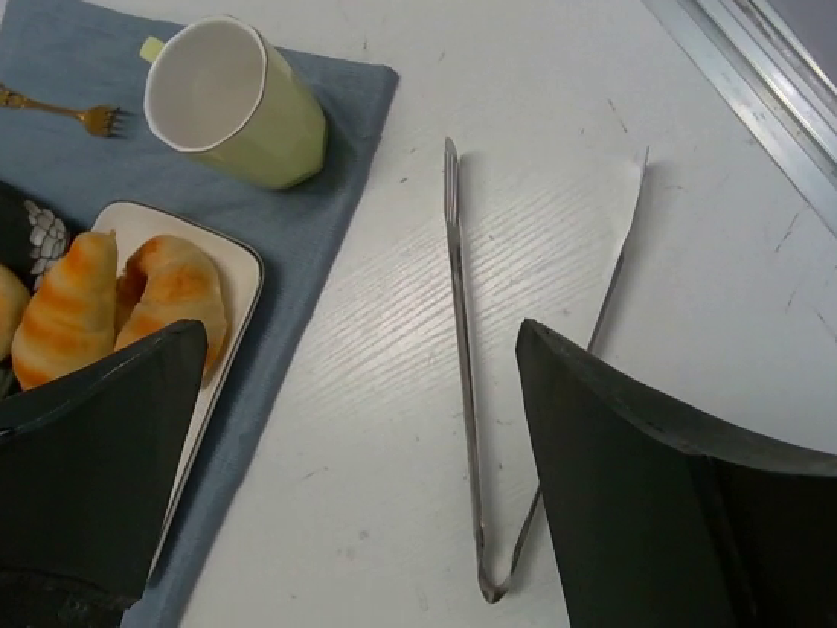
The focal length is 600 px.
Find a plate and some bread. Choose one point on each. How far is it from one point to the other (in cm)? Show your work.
Plate: pixel (134, 223), depth ≈ 44.4 cm
Bread: pixel (64, 334), depth ≈ 38.9 cm
Difference across the image ≈ 8.1 cm
Depth difference = 44.4 - 38.9 = 5.5 cm
Distance = √(difference across the image² + depth difference²) = √(8.1² + 5.5²) = 9.8 cm
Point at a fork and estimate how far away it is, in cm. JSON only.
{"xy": [101, 118], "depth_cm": 50.2}
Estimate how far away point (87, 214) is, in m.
0.488
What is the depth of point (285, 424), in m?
0.412
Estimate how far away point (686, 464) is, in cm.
6.9
